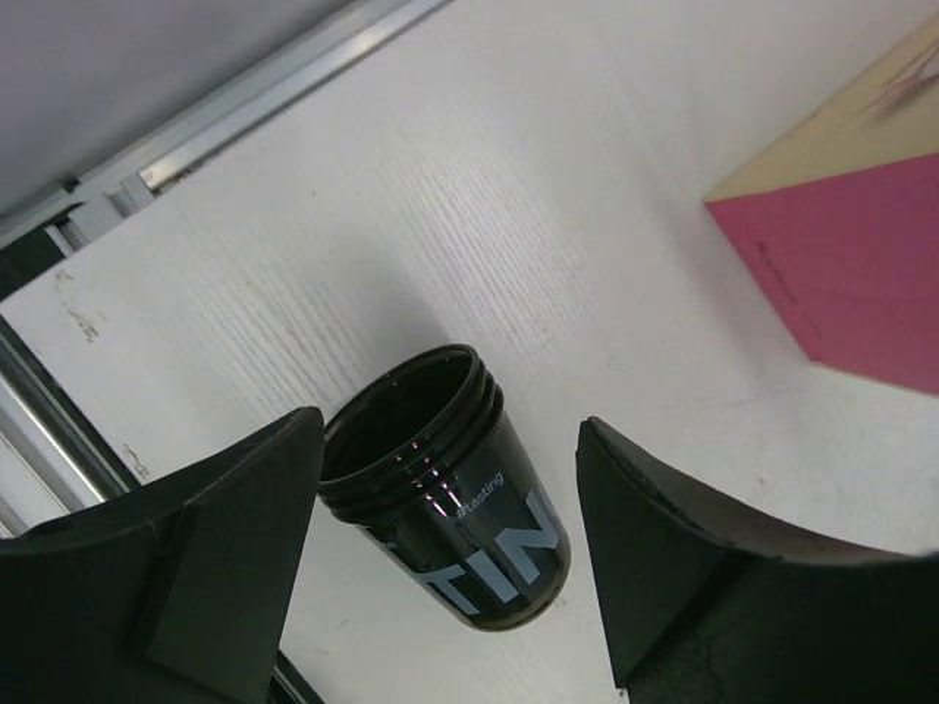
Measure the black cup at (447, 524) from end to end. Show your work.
True size ≈ 12.1 cm
Endpoints: (381, 377), (495, 630)
Apparent size = sqrt((495 - 381)^2 + (630 - 377)^2) = 277 px
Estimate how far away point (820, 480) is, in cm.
32.1
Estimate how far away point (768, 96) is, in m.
0.285
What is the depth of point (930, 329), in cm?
20.9
